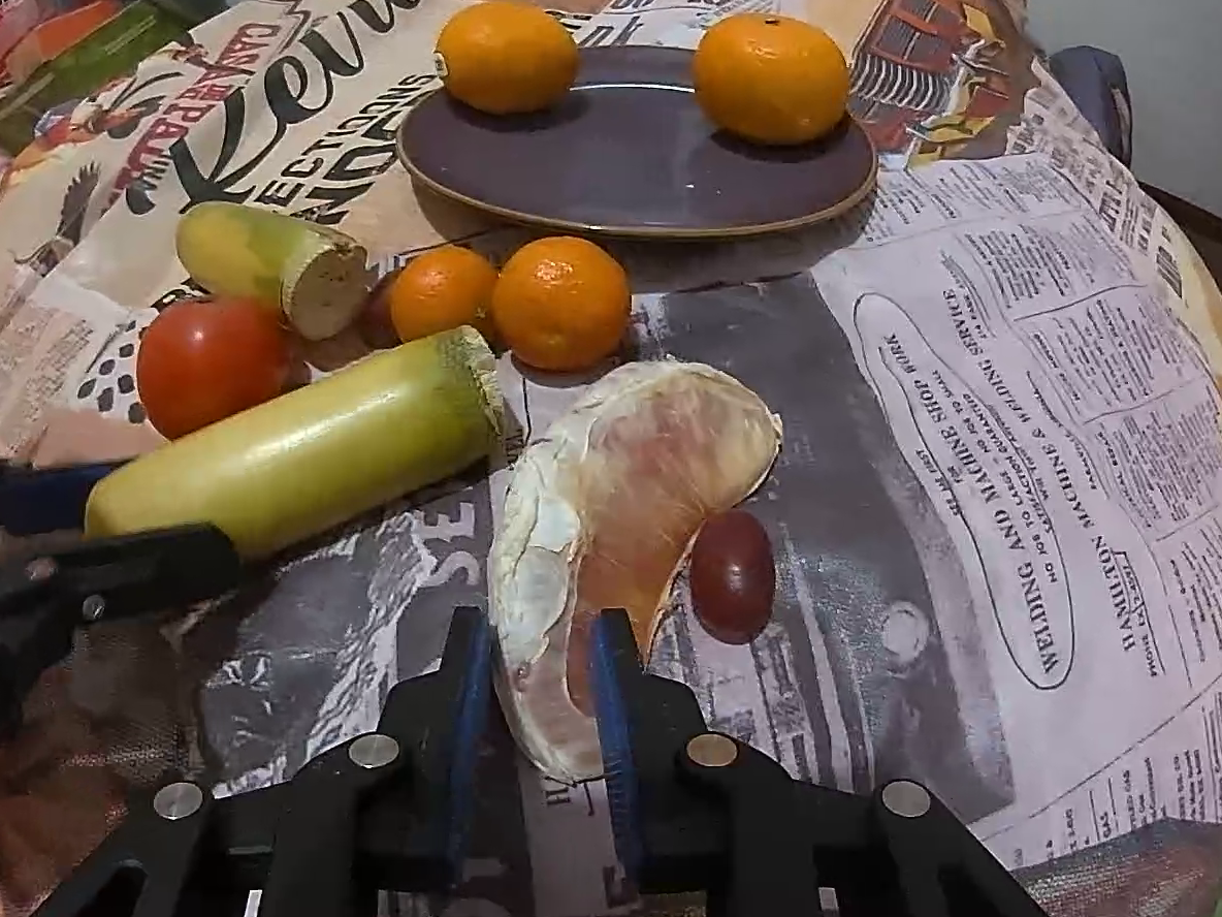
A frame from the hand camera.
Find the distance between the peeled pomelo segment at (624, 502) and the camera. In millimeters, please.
The camera is 125 millimeters from the peeled pomelo segment at (624, 502).

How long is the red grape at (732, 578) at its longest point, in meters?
I make the red grape at (732, 578) about 0.030 meters.

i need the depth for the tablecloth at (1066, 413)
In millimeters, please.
Close to 146 millimeters.

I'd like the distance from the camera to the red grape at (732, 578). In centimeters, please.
About 13.2 centimeters from the camera.

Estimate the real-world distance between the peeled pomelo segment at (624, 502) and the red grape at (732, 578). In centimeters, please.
3.1 centimeters

